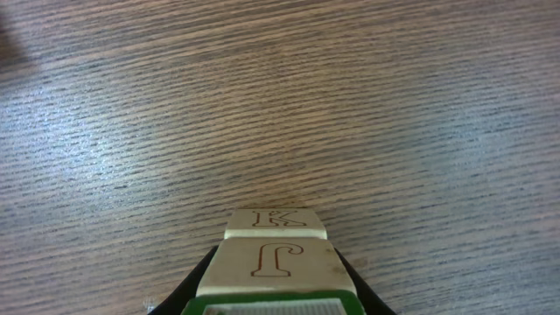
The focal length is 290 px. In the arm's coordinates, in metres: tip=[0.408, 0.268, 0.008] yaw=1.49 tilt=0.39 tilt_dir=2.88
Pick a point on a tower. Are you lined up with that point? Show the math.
Tower: at (276, 262)
Going straight down, the gripper lands at: (273, 240)
Error right in the picture ≈ -0.002 m
Error up in the picture ≈ 0.009 m, ignoring height (the point only appears below the landing spot because of the viewpoint)
Picture right, in the arm's axes = (cos(yaw), sin(yaw)) = (cos(1.49), sin(1.49)) = (0.081, 0.997)
Picture up, in the arm's axes = (-sin(yaw), cos(yaw)) = (-0.997, 0.081)
Move = error right × picture right + error up × picture up = -0.002 × (0.081, 0.997) + 0.009 × (-0.997, 0.081) = (-0.009, -0.001) m
New position = tip + move = (0.408, 0.268) + (-0.009, -0.001) = (0.399, 0.267) m
Distance to move = √((-0.009)² + (-0.001)²) = 0.009 m
Lined up (within 0.02 m)? 0.009 < 0.02, so yes
